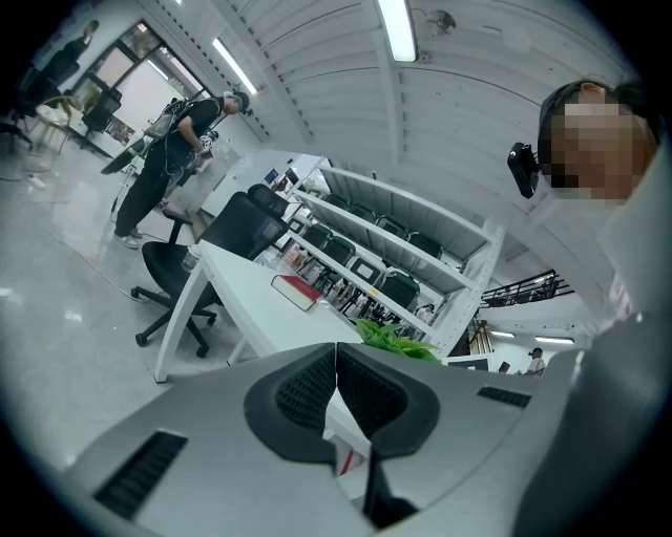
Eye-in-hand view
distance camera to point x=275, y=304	0.47 meters
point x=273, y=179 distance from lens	4.64 meters
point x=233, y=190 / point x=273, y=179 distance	1.39 meters
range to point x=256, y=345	0.29 meters
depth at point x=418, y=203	1.25 meters
